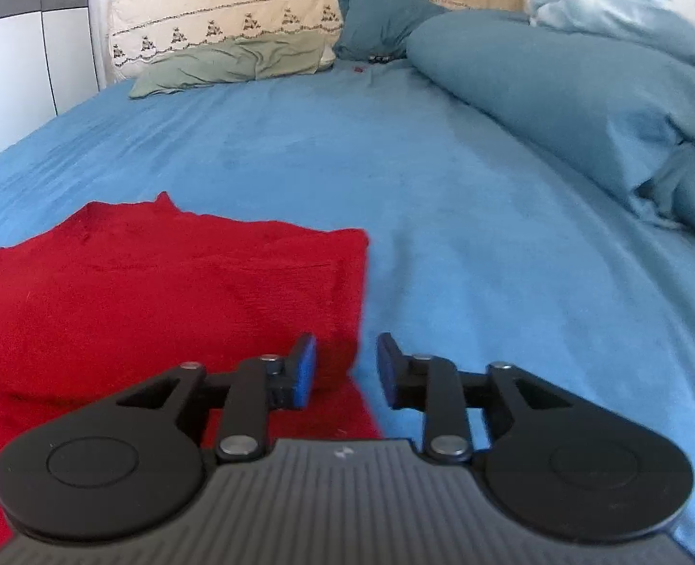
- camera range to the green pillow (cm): 83
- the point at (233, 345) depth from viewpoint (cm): 14
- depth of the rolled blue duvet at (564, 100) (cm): 29
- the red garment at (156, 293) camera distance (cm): 16
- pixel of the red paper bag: Red paper bag not found
